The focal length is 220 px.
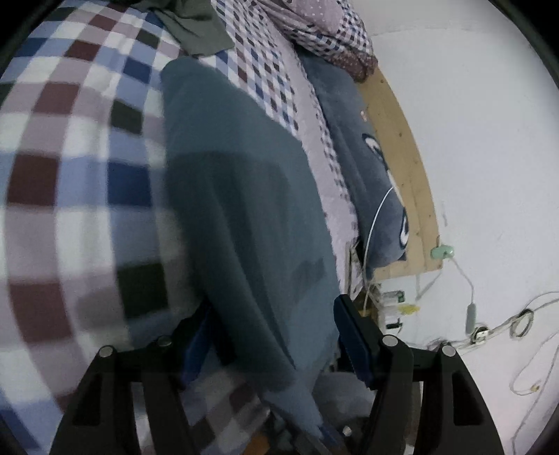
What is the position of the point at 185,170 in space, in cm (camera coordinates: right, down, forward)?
(-4.9, -3.8, 10.5)

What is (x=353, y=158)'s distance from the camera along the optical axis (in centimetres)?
66.6

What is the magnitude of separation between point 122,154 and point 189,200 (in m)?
0.045

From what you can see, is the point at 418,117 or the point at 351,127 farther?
the point at 418,117

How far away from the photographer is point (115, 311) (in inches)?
2.65

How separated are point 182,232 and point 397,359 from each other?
0.118 meters

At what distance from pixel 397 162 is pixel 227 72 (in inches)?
37.84

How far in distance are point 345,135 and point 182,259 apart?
751 mm

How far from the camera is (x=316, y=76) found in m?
0.691

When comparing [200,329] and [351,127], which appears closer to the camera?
[200,329]

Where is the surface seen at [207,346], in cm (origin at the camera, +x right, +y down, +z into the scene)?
(-3.4, 5.3, 9.5)

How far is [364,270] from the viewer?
0.659 metres

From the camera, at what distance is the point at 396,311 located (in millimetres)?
881

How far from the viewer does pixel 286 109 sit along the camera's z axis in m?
0.341

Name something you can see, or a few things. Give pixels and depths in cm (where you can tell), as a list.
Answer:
- wooden board (401, 139): 83.9 cm
- grey-blue printed pillow (367, 157): 65.7 cm
- bundled checked quilt (324, 31)
- olive green garment (196, 27)
- teal-grey garment (237, 174)
- checked bedsheet (70, 174)

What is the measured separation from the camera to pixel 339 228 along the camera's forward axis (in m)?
0.454

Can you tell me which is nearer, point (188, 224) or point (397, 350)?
point (397, 350)

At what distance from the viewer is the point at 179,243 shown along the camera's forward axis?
0.348ft
